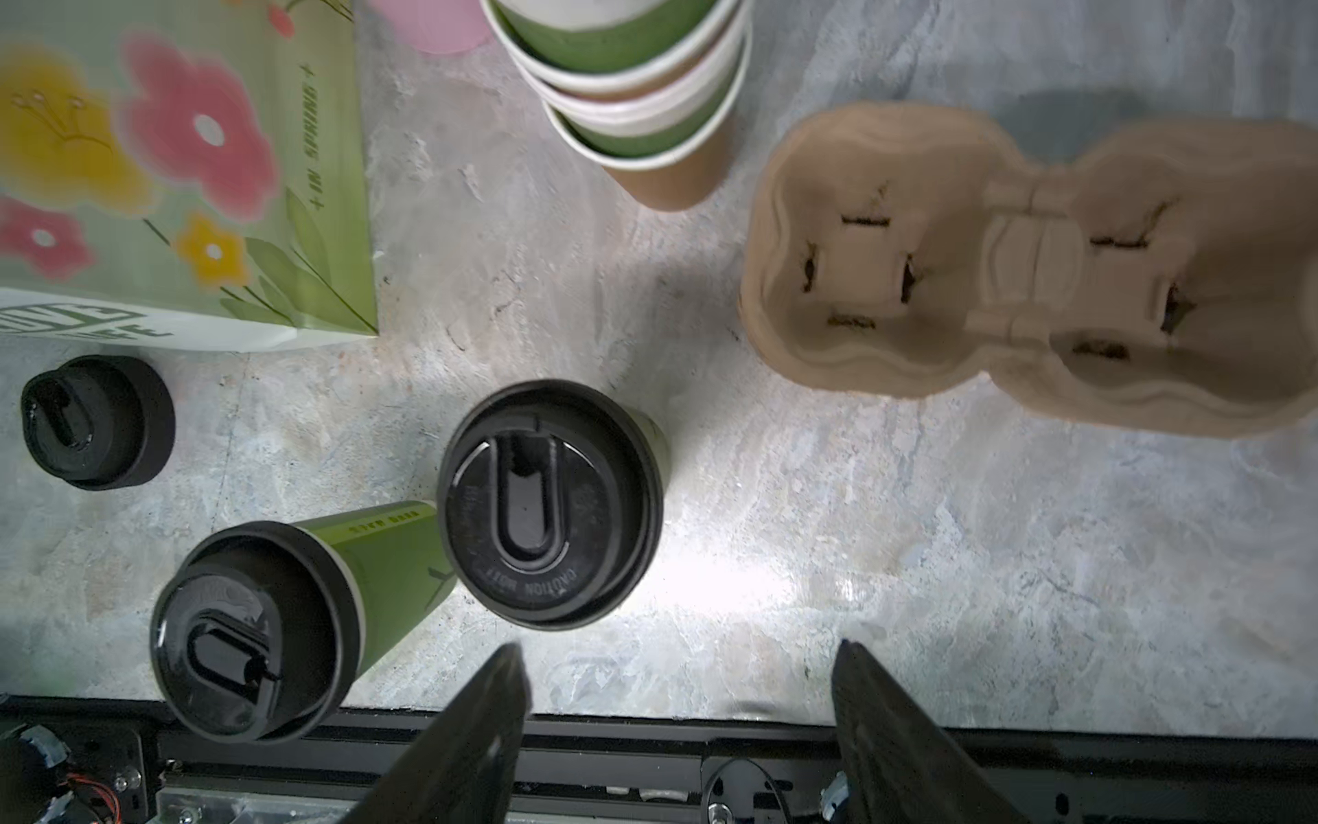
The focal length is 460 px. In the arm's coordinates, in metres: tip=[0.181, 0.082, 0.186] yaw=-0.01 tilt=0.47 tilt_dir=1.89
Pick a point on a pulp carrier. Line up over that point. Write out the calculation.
Pulp carrier: at (999, 285)
Spot straight below the gripper: (722, 490)
Error right in the image: about 0.109 m
Error up in the image: about 0.091 m
Image right, in the arm's axes = (cos(yaw), sin(yaw)) = (cos(-0.01), sin(-0.01)) = (1.000, -0.010)
Image up, in the arm's axes = (-sin(yaw), cos(yaw)) = (0.010, 1.000)
Move = error right * image right + error up * image up = 0.109 * (1.000, -0.010) + 0.091 * (0.010, 1.000) = (0.110, 0.090) m
Goal = tip + move = (0.181, 0.082) + (0.110, 0.090) = (0.291, 0.172) m
Distance to move = sqrt(0.110^2 + 0.090^2) = 0.142 m
Lined up to begin with (within 0.02 m)? 0.142 >= 0.02, so no
